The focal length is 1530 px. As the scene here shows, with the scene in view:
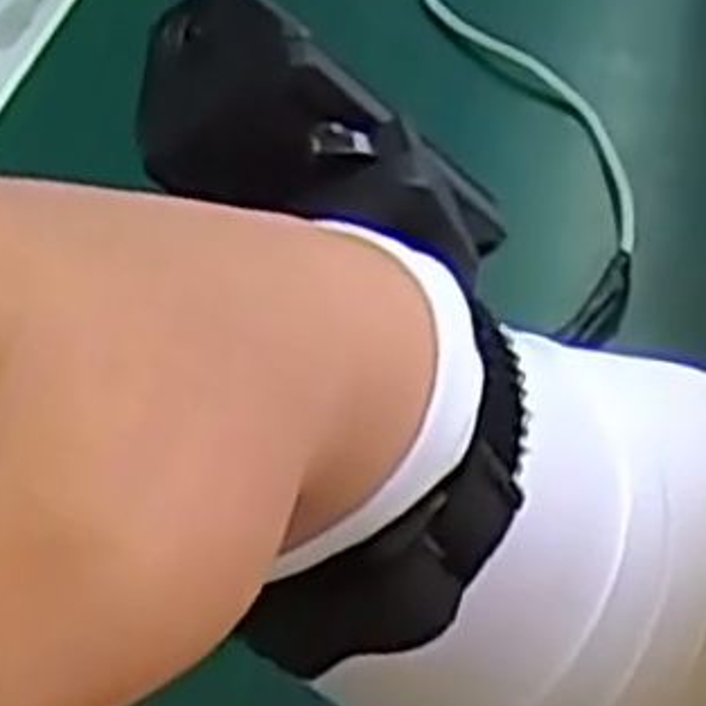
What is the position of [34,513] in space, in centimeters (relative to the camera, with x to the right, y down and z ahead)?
(-2.6, 1.3, 12.6)

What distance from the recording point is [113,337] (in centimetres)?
13.7

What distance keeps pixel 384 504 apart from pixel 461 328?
0.03 metres

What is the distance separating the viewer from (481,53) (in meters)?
0.60

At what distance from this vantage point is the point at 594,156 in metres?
0.54

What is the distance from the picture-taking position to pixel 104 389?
0.13 meters

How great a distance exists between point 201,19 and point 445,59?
1.265ft

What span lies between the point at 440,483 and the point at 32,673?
0.09m

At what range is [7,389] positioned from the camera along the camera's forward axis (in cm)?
13.0

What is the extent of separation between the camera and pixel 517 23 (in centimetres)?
59.1

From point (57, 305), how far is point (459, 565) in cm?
10.4

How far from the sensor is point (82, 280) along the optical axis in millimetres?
140

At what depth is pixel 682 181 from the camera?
53.9cm

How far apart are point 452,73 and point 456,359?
41.1 cm

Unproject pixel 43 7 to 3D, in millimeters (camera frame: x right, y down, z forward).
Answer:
(-136, -152, 662)

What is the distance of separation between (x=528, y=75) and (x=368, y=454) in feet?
1.35

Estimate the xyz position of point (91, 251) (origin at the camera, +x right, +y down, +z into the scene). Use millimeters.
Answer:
(-25, -10, 147)

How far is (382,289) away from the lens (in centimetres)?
20.6
